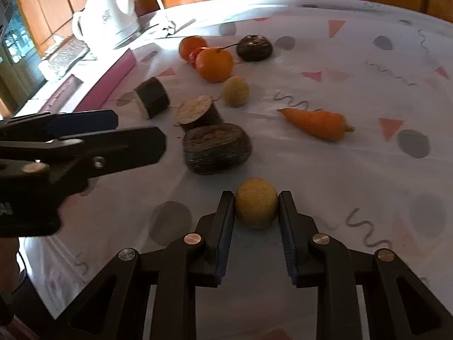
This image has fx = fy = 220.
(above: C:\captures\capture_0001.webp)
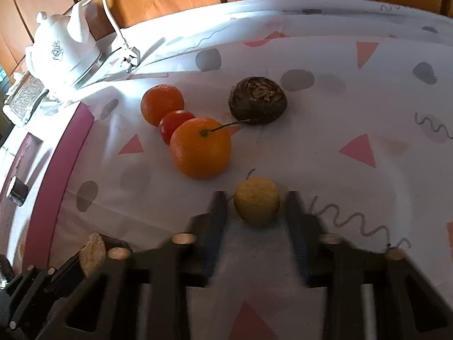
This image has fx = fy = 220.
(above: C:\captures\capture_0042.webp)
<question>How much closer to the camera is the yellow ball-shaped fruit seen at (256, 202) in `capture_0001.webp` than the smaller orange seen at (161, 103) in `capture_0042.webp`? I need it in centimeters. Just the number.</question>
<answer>5.8</answer>
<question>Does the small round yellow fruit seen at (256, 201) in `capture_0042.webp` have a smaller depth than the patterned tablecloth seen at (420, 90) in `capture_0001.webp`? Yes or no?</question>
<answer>Yes</answer>
